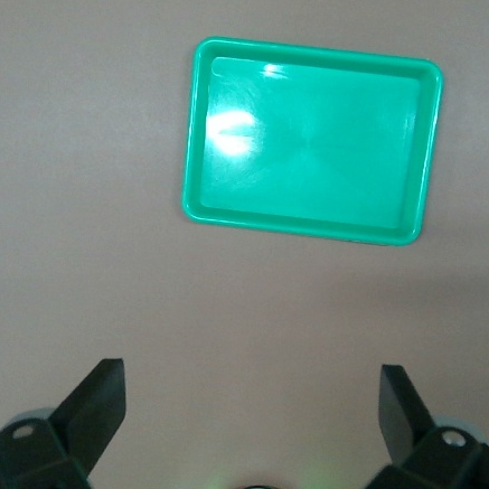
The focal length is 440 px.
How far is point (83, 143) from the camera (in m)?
0.624
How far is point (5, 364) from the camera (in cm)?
67.3
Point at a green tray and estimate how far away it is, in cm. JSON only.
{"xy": [310, 142], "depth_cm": 61.6}
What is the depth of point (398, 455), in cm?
12.2
